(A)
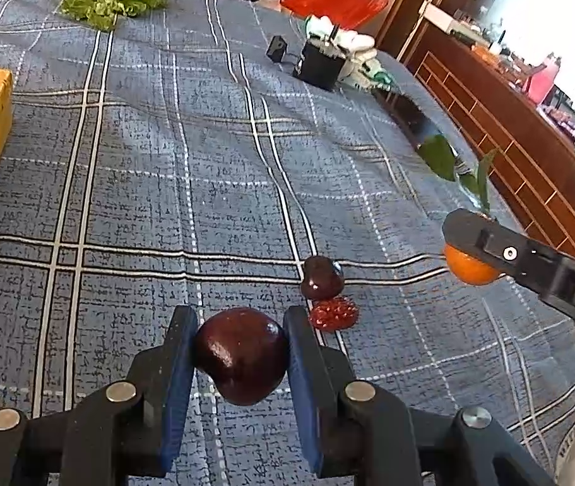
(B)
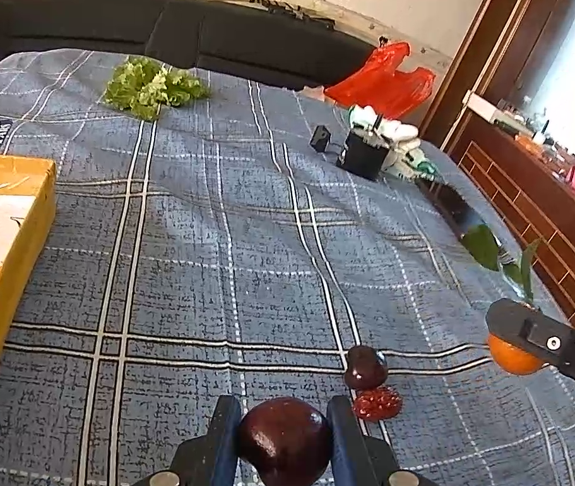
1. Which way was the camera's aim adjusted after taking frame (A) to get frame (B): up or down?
up
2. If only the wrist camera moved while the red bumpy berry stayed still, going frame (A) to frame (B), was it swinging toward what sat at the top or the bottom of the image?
the top
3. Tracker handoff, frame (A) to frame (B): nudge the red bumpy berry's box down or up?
down
